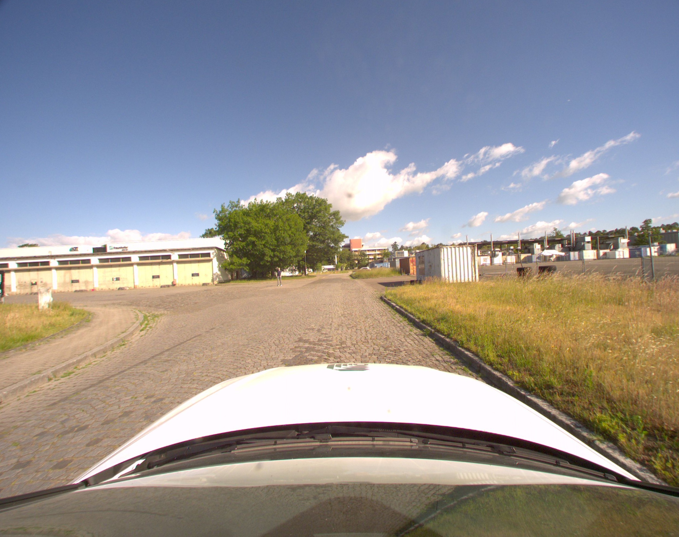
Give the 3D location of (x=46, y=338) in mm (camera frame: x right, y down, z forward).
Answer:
(-7529, 1776, 6416)

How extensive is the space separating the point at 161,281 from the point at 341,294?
36.2 m

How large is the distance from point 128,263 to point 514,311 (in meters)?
48.5

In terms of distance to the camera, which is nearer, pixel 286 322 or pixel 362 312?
pixel 286 322

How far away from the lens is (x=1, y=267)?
3840 cm

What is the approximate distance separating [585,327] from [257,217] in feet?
129

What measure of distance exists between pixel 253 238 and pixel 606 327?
1460 inches

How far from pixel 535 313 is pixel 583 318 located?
0.89m

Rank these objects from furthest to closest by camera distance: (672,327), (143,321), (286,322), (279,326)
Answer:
(143,321)
(286,322)
(279,326)
(672,327)

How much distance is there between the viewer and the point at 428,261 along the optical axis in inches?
747

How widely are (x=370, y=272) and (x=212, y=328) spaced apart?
3153cm

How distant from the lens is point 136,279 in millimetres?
38366

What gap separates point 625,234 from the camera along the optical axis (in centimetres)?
7410

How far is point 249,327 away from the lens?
7.11m

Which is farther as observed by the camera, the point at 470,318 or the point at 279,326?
the point at 279,326

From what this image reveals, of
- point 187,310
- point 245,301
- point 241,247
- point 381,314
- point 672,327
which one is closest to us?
point 672,327

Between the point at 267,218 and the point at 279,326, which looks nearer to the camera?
the point at 279,326

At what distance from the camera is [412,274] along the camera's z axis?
122 ft

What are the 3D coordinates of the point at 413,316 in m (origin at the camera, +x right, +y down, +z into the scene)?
(1.99, 1.40, 7.33)

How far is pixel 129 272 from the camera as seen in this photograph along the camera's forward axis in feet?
126

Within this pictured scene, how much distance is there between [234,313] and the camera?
32.9 feet

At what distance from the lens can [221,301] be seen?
14.2 metres

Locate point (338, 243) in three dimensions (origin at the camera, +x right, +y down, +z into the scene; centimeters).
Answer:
(-117, -459, 5129)
